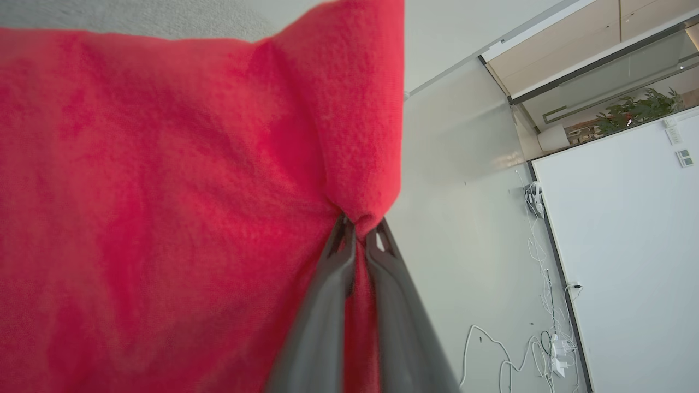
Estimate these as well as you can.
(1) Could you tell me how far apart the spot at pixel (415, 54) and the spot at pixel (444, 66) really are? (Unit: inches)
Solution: roughly 4.0 inches
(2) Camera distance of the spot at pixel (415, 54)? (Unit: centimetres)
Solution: roughly 66.0 centimetres
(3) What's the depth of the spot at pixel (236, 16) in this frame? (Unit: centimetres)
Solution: roughly 24.1 centimetres
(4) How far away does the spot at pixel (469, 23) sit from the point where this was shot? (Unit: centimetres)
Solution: roughly 58.1 centimetres
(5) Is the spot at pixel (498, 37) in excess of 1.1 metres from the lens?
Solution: no
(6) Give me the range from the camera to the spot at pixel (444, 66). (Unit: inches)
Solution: roughly 27.8 inches
